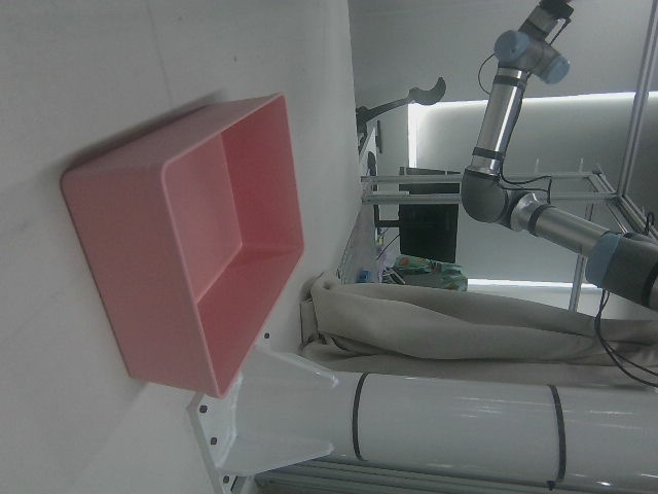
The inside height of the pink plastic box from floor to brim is 3.9 in.
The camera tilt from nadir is 77 degrees.
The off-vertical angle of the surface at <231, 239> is 89 degrees.
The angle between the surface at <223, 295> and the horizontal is 90 degrees.
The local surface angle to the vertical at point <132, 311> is 5 degrees.
